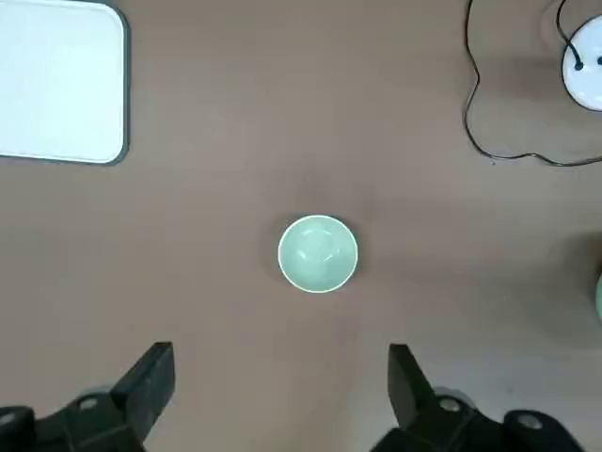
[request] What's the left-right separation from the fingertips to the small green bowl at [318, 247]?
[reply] right by 1.0 inches
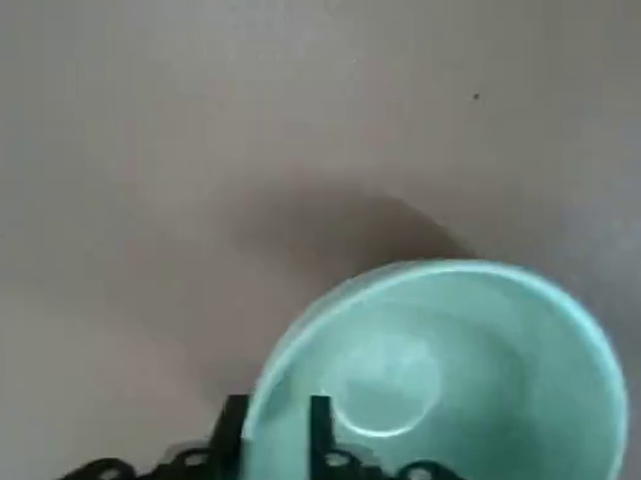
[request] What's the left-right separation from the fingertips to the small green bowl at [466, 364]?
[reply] right by 2.6 inches
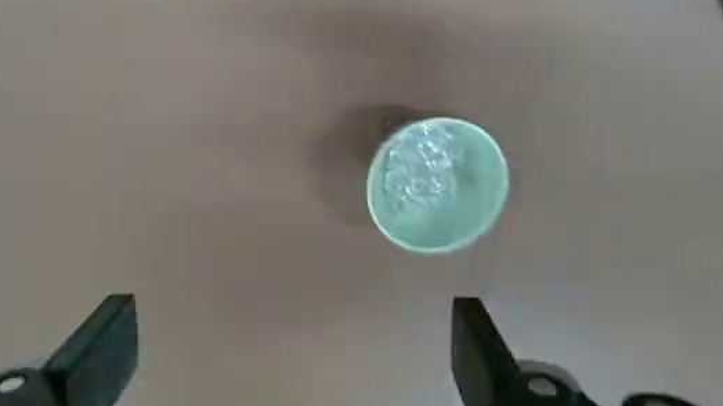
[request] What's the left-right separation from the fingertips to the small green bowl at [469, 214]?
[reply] right by 5.3 inches
